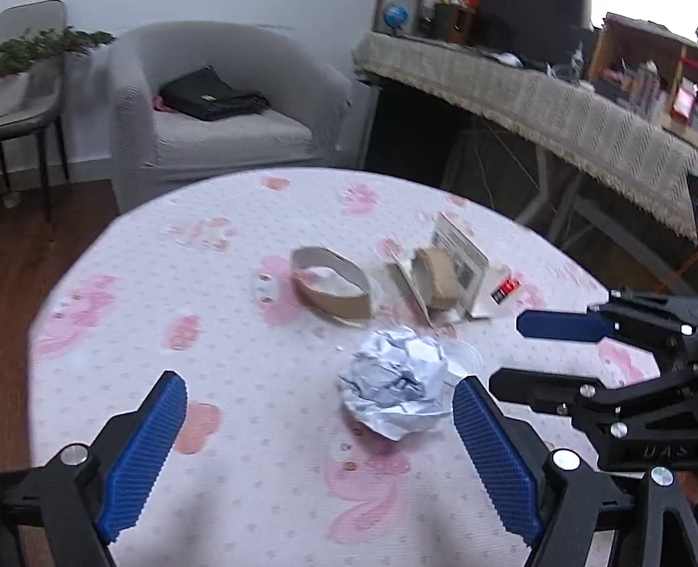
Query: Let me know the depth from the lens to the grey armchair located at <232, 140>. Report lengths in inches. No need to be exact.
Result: It's 38 inches away.
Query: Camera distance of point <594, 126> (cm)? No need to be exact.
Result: Looks like 72 centimetres.
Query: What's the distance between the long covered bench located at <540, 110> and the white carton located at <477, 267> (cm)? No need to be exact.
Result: The distance is about 85 centimetres.
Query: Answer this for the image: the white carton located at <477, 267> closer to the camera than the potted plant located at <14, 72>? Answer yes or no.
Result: Yes
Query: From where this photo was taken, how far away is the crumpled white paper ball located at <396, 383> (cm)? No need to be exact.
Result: Estimated at 17 centimetres.
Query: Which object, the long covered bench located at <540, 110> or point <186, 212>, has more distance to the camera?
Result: The long covered bench located at <540, 110> is further away.
